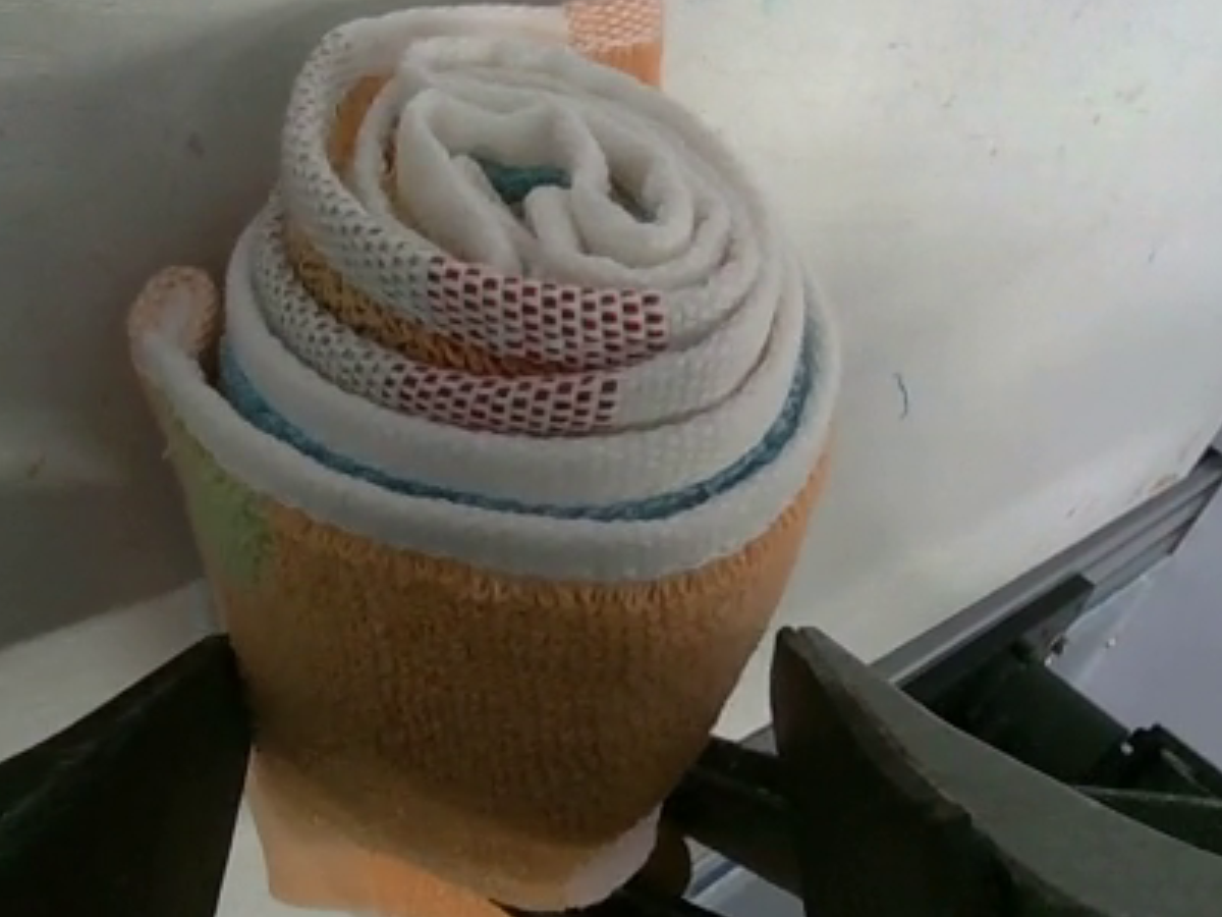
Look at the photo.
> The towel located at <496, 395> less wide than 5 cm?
no
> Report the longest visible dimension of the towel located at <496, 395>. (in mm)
Best guess, 101 mm.
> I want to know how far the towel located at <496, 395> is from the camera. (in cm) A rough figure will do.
Somewhere near 10 cm.
